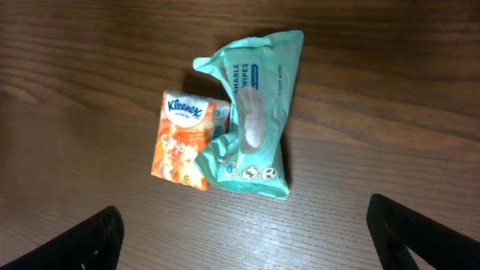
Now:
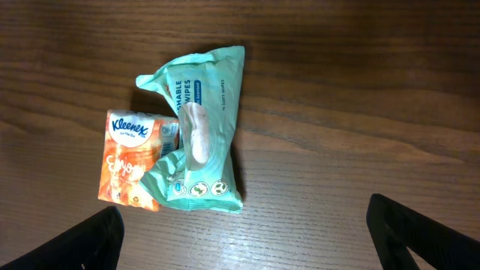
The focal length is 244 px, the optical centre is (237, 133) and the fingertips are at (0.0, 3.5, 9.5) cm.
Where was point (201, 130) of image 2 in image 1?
[256, 114]
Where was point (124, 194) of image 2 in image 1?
[176, 172]
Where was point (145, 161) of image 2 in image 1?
[197, 142]
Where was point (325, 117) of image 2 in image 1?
[384, 108]
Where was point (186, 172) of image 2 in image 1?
[239, 155]
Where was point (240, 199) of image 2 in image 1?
[287, 186]
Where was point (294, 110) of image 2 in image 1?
[350, 100]
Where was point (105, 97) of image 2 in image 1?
[159, 78]
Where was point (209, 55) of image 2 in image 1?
[267, 40]
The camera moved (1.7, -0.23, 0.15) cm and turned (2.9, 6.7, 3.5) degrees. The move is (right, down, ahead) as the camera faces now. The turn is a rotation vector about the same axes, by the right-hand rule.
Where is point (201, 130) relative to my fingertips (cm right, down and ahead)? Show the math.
Match in image 1: (256, 114)
Lens distortion: small
With the camera's turn undone = (256, 114) rotated by (-2.9, -6.7, -3.5) degrees = (227, 126)
Parallax in x = 227 - 201 = 26 px
Pixels from centre = 227 - 237 = -10 px
Depth = (focal length * move right - pixels from centre * move ahead) / parallax = (244 * 1.7 - (-10) * 0.15) / 26 = (414.8 - (-1.5)) / 26 = 416.3 / 26 = 16.0 cm
Right of the camera = (x - centre x) * depth / focal length = (201 - 237) * 16.0 / 244 = -2.4 cm
Down from the camera = (y - centre y) * depth / focal length = (130 - 133) * 16.0 / 244 = -0.2 cm
Offset = (right, down, depth) - fingertips = (-2.4, -0.2, 16.0) - (0.0, 3.5, 9.5) = (-2.4, -3.7, 6.5) cm
Between the fingers? no
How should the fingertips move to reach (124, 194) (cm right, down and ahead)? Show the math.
Match in image 1: (176, 172)
Lens distortion: small
With the camera's turn undone = (176, 172) rotated by (-2.9, -6.7, -3.5) degrees = (147, 191)
Parallax in x = 147 - 124 = 23 px
Pixels from centre = 147 - 237 = -90 px
Depth = (focal length * move right - pixels from centre * move ahead) / parallax = (244 * 1.7 - (-90) * 0.15) / 23 = (414.8 - (-13.5)) / 23 = 428.3 / 23 = 18.6 cm
Right of the camera = (x - centre x) * depth / focal length = (124 - 237) * 18.6 / 244 = -8.6 cm
Down from the camera = (y - centre y) * depth / focal length = (194 - 133) * 18.6 / 244 = 4.7 cm
Offset = (right, down, depth) - fingertips = (-8.6, 4.7, 18.6) - (0.0, 3.5, 9.5) = (-8.6, 1.2, 9.1) cm
Between the fingers? no
